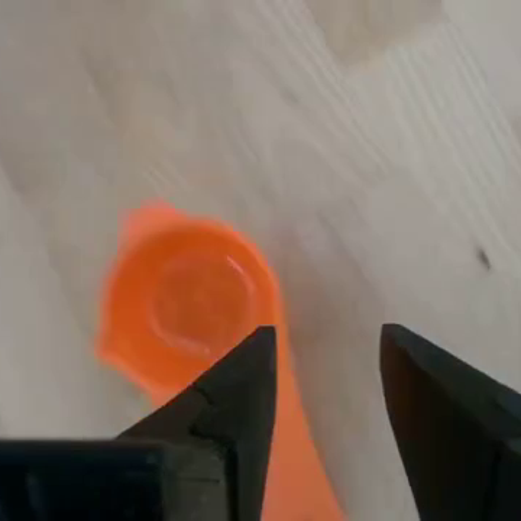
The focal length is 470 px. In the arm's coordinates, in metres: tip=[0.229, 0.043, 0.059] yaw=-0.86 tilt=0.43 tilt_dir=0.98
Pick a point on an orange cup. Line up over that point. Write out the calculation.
Orange cup: pixel (194, 295)
Going straight down, the gripper lands at: (330, 322)
Error right in the picture ≈ -0.052 m
Error up in the picture ≈ 0.010 m
Picture right, in the arm's axes = (cos(yaw), sin(yaw)) = (cos(-0.86), sin(-0.86)) = (0.652, -0.758)
Picture up, in the arm's axes = (-sin(yaw), cos(yaw)) = (0.758, 0.652)
Move = error right * picture right + error up * picture up = -0.052 * (0.652, -0.758) + 0.010 * (0.758, 0.652) = (-0.026, 0.046) m
Target = tip + move = (0.229, 0.043) + (-0.026, 0.046) = (0.203, 0.089) m
Length of the move = sqrt((-0.026)^2 + 0.046^2) = 0.053 m
Already lined up (within 0.02 m)? 0.053 >= 0.02, so no
